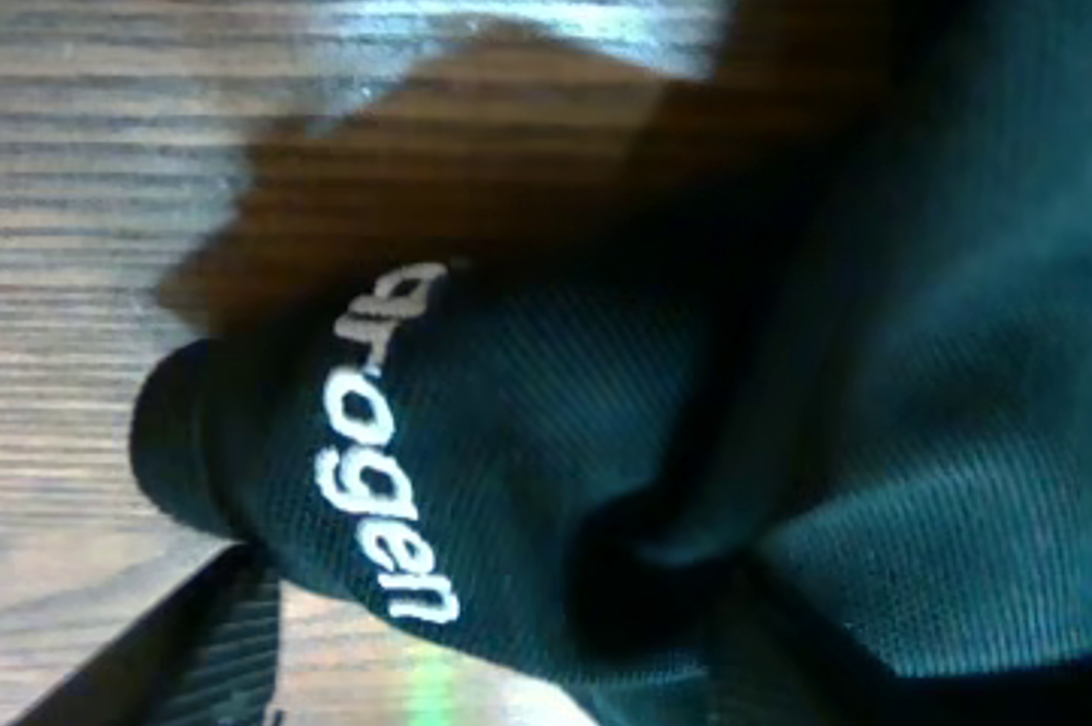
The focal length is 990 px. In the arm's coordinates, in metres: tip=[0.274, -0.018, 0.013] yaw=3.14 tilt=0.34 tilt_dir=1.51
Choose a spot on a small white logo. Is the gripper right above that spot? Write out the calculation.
Small white logo: pixel (361, 476)
Going straight down, the gripper lands at: (494, 599)
Offset right in the picture ~ -0.012 m
Offset up in the picture ~ 0.016 m
Picture right, in the arm's axes = (cos(yaw), sin(yaw)) = (cos(3.14), sin(3.14)) = (-1.000, 0.002)
Picture up, in the arm's axes = (-sin(yaw), cos(yaw)) = (-0.002, -1.000)
Move = offset right * picture right + offset up * picture up = -0.012 * (-1.000, 0.002) + 0.016 * (-0.002, -1.000) = (0.012, -0.016) m
New position = tip + move = (0.274, -0.018) + (0.012, -0.016) = (0.286, -0.034) m
Length of the move = sqrt(0.012**2 + (-0.016)**2) = 0.02000 m
Lined up (within 0.02 m)? 0.02000 >= 0.02, so no
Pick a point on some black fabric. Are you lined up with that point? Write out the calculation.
Black fabric: pixel (1005, 379)
Going straight down, the gripper lands at: (494, 599)
Offset right in the picture ~ 0.042 m
Offset up in the picture ~ 0.028 m
Picture right, in the arm's axes = (cos(yaw), sin(yaw)) = (cos(3.14), sin(3.14)) = (-1.000, 0.002)
Picture up, in the arm's axes = (-sin(yaw), cos(yaw)) = (-0.002, -1.000)
Move = offset right * picture right + offset up * picture up = 0.042 * (-1.000, 0.002) + 0.028 * (-0.002, -1.000) = (-0.042, -0.028) m
New position = tip + move = (0.274, -0.018) + (-0.042, -0.028) = (0.232, -0.046) m
Length of the move = sqrt((-0.042)**2 + (-0.028)**2) = 0.050 m
Lined up (within 0.02 m)? 0.050 >= 0.02, so no
